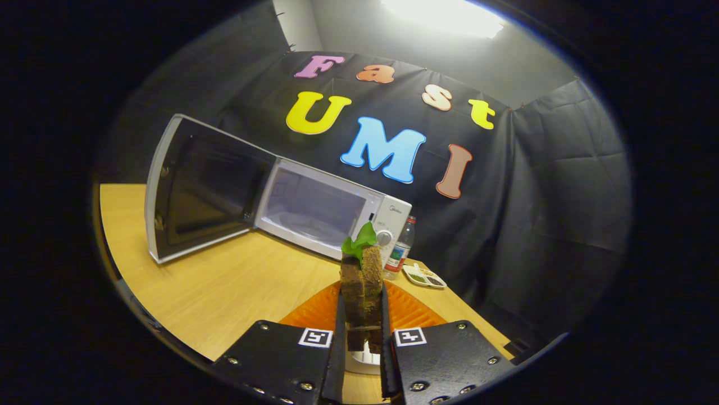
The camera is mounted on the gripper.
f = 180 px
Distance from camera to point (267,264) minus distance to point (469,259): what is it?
-49.6 centimeters

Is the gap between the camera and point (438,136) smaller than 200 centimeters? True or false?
true

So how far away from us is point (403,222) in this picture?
45.8 centimeters

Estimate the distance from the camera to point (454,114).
81.2 centimeters

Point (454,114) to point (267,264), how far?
112.9 centimeters

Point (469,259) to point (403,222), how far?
62.7 centimeters

